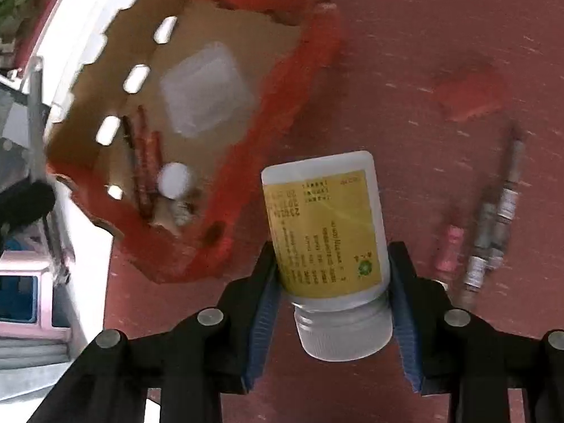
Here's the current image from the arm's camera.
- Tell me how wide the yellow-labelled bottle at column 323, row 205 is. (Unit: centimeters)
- 3.2 cm
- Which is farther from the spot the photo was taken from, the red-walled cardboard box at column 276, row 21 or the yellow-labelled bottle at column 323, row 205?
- The red-walled cardboard box
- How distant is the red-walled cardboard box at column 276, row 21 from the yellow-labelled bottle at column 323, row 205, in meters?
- 0.339 m
